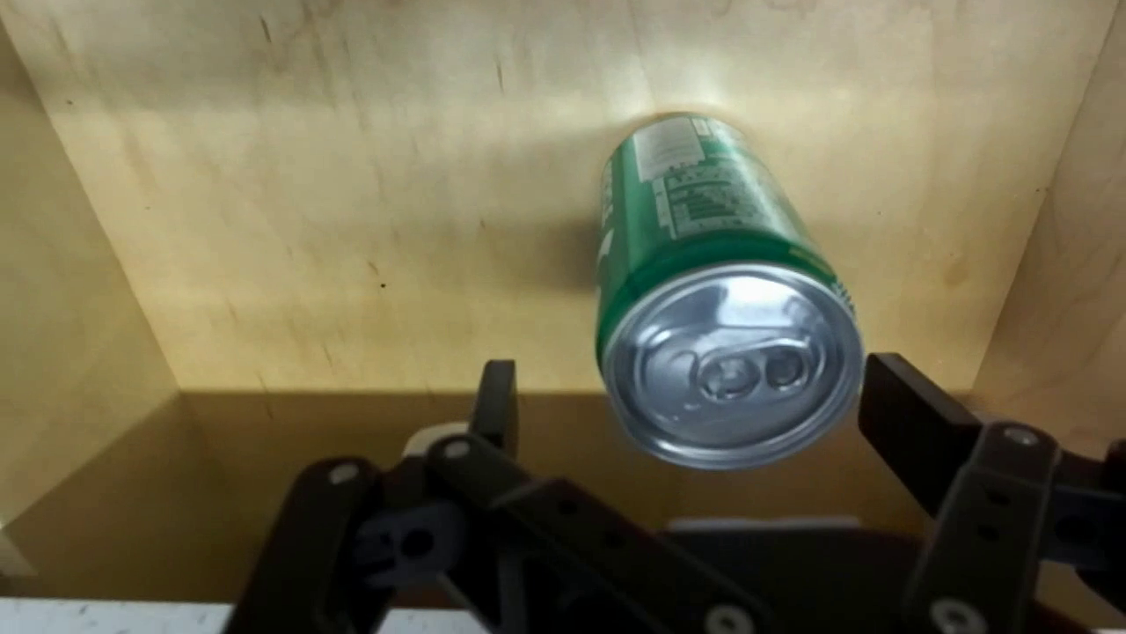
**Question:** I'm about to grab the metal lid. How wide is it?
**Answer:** About 2.1 inches.

